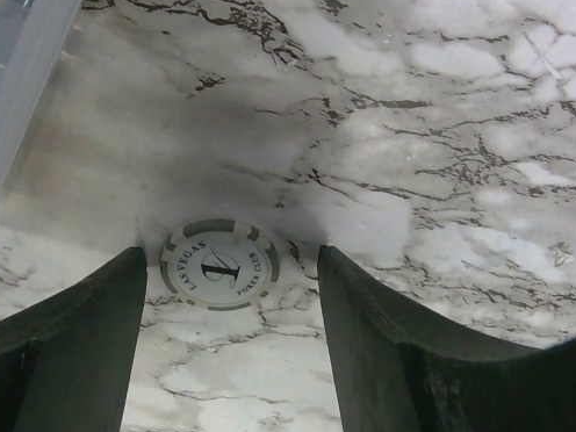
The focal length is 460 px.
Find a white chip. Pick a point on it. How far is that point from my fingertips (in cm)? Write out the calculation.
Where the fingertips would meet: pixel (231, 255), depth: about 14.9 cm
White chip: pixel (217, 263), depth: about 15.4 cm
Forward = object depth - fingertip depth = 15.4 - 14.9 = 0.5 cm
Right of the fingertips: about -0.5 cm
Down from the fingertips: about 0.3 cm
Distance = sqrt(forward^2 + right^2 + down^2) = sqrt(0.5^2 + (-0.5)^2 + 0.3^2) = 0.8 cm
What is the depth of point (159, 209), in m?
0.141
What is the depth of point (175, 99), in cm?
12.1
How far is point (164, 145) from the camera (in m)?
0.129
